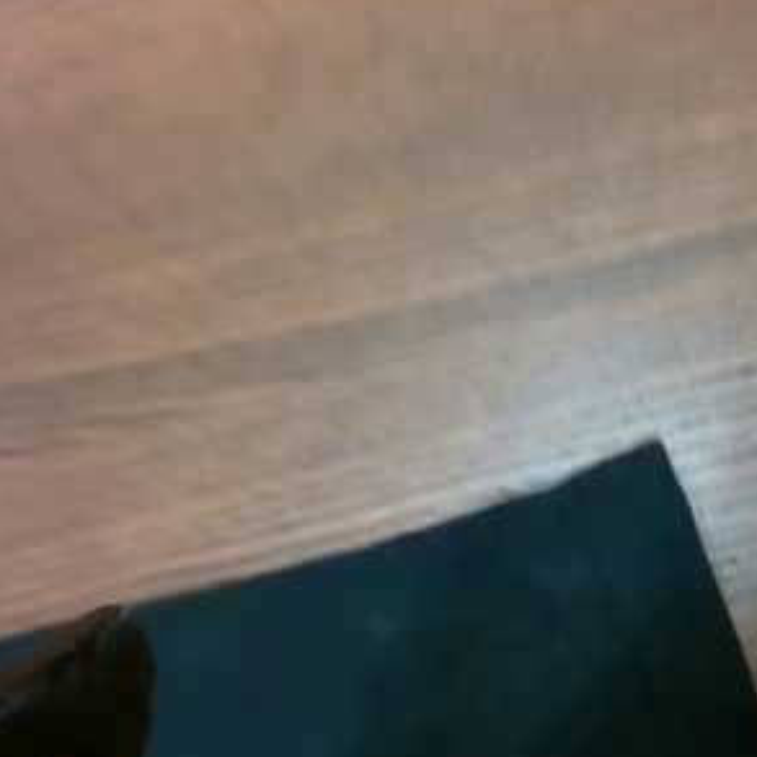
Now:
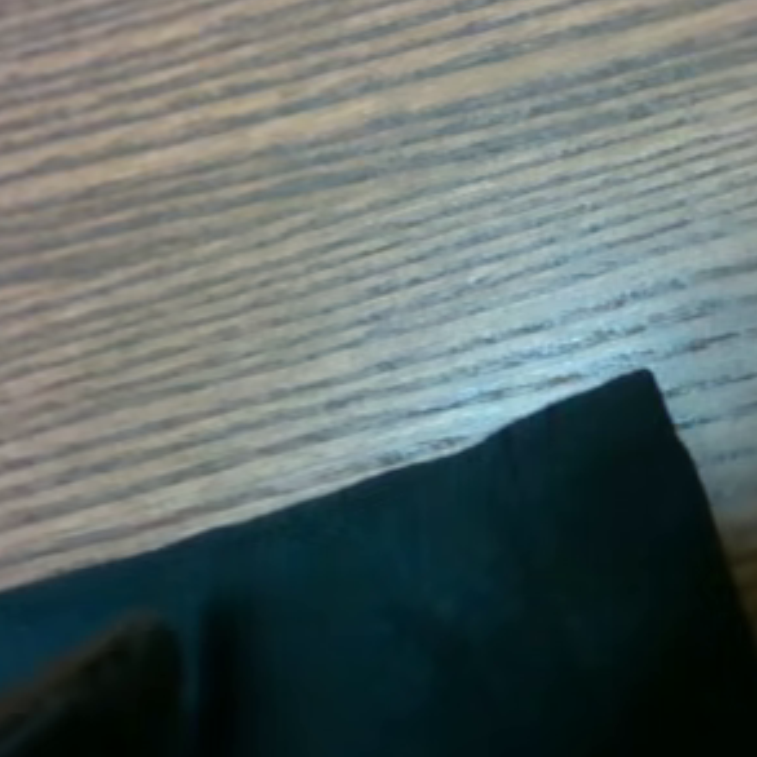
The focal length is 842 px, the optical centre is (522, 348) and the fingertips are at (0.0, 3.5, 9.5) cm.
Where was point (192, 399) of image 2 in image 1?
[380, 457]
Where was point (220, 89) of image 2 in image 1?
[394, 265]
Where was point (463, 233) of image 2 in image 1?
[547, 359]
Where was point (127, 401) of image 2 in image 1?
[340, 458]
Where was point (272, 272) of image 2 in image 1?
[429, 381]
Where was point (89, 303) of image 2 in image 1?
[314, 399]
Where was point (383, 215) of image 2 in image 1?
[498, 348]
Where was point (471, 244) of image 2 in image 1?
[552, 365]
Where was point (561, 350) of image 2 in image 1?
[609, 427]
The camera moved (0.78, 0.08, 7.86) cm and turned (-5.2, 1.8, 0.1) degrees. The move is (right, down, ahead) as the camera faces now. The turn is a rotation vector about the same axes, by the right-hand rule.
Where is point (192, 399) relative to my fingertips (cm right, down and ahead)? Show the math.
Same point in image 1: (380, 457)
Lens distortion: small
Without the rotation = (380, 457) rotated by (5.2, -1.8, -0.1) degrees = (354, 381)
Disparity in x = 354 - 192 = 162 px
Pixels from centre = 354 - 522 = -168 px
Depth = (focal length × move right - pixels from centre × move ahead) / disparity = (842 × 0.78 - (-168) × 7.86) / 162 = (656.76 - (-1320.48)) / 162 = 1977.24 / 162 = 12.2 cm
Right of the camera = (x - centre x) × depth / focal length = (192 - 522) × 12.2 / 842 = -4.8 cm
Down from the camera = (y - centre y) × depth / focal length = (399 - 348) × 12.2 / 842 = 0.7 cm
Offset = (right, down, depth) - fingertips = (-4.8, 0.7, 12.2) - (0.0, 3.5, 9.5) = (-4.8, -2.8, 2.7) cm
Between the fingers? no
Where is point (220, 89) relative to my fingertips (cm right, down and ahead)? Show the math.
Same point in image 1: (394, 265)
Lens distortion: small
Without the rotation = (394, 265) rotated by (5.2, -1.8, -0.1) degrees = (365, 187)
Disparity in x = 365 - 220 = 145 px
Pixels from centre = 365 - 522 = -157 px
Depth = (focal length × move right - pixels from centre × move ahead) / disparity = (842 × 0.78 - (-157) × 7.86) / 145 = (656.76 - (-1234.02)) / 145 = 1890.78 / 145 = 13.0 cm
Right of the camera = (x - centre x) × depth / focal length = (220 - 522) × 13.0 / 842 = -4.7 cm
Down from the camera = (y - centre y) × depth / focal length = (89 - 348) × 13.0 / 842 = -4.0 cm
Offset = (right, down, depth) - fingertips = (-4.7, -4.0, 13.0) - (0.0, 3.5, 9.5) = (-4.7, -7.5, 3.5) cm
Between the fingers? no
